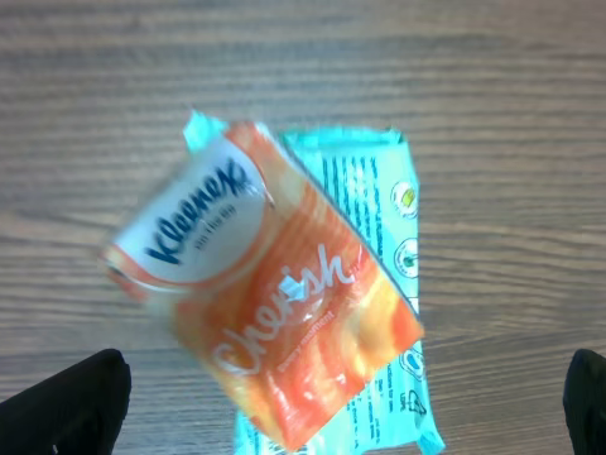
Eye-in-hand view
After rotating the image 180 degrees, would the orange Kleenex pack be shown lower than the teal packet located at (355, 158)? no
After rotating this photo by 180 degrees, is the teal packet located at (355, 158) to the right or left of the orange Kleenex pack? left
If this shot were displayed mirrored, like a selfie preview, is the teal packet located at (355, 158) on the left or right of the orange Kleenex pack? left
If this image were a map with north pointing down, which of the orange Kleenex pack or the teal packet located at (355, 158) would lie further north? the orange Kleenex pack
